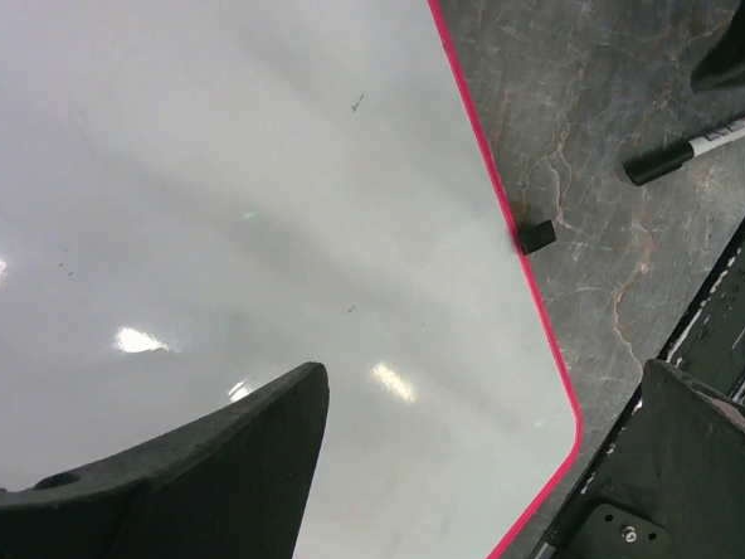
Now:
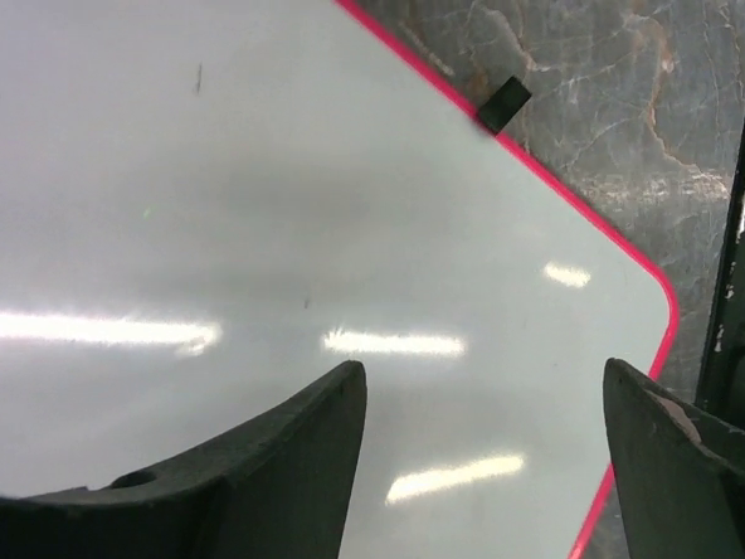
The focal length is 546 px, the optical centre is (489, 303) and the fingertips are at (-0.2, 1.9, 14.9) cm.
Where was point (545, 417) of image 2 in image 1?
[467, 488]
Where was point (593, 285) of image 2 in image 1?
[532, 401]
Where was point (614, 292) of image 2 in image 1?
[543, 414]
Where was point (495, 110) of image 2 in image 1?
[532, 238]
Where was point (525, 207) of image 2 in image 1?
[515, 316]
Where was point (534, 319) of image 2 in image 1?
[486, 406]
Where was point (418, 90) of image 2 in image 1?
[485, 192]
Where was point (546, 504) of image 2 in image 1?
out of view
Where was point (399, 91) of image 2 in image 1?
[475, 187]
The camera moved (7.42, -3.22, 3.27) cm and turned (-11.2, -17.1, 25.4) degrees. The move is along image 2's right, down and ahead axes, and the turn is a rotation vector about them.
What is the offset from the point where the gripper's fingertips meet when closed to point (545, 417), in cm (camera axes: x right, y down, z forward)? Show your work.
Match in image 1: (467, 488)
Lens distortion: small
Corrected for the turn = (467, 488) rotated by (11.2, 17.1, -25.4) degrees = (686, 340)
Shift in x = 686 - 545 = 141 px
Pixels from centre = 686 - 489 = 197 px
Depth = (focal length × move right - pixels from centre × move ahead) / shift = (546 × 7.42 - 197 × 3.27) / 141 = (4051.32 - 644.19) / 141 = 3407.13 / 141 = 24.2 cm
Right of the camera = (x - centre x) × depth / focal length = (545 - 489) × 24.2 / 546 = 2.5 cm
Down from the camera = (y - centre y) × depth / focal length = (417 - 303) × 24.2 / 546 = 5.1 cm
Offset = (right, down, depth) - fingertips = (2.5, 5.1, 24.2) - (-0.2, 1.9, 14.9) = (2.7, 3.2, 9.3) cm
Between the fingers? no
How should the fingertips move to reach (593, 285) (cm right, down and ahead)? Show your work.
Match in image 1: (532, 401)
Lens distortion: small
Corrected for the turn = (532, 401) rotated by (11.2, 17.1, -25.4) degrees = (716, 232)
Shift in x = 716 - 593 = 123 px
Pixels from centre = 716 - 489 = 227 px
Depth = (focal length × move right - pixels from centre × move ahead) / shift = (546 × 7.42 - 227 × 3.27) / 123 = (4051.32 - 742.29) / 123 = 3309.03 / 123 = 26.9 cm
Right of the camera = (x - centre x) × depth / focal length = (593 - 489) × 26.9 / 546 = 5.1 cm
Down from the camera = (y - centre y) × depth / focal length = (285 - 303) × 26.9 / 546 = -0.9 cm
Offset = (right, down, depth) - fingertips = (5.1, -0.9, 26.9) - (-0.2, 1.9, 14.9) = (5.3, -2.8, 12.0) cm
Between the fingers? no
